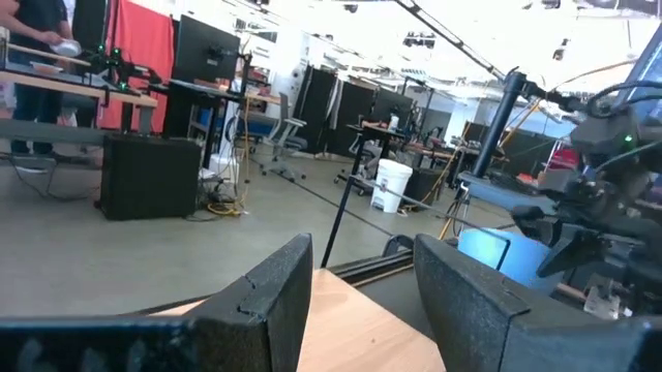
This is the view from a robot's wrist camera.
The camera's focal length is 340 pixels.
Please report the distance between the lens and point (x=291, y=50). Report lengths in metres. Approximately 5.478 m
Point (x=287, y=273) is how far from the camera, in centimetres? Approximately 7.6 cm
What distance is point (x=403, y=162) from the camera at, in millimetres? Approximately 4810 mm
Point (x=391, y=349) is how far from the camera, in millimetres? Approximately 326 mm
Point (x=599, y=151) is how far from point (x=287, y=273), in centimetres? Approximately 49.7 cm
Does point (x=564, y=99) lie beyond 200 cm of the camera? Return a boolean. False
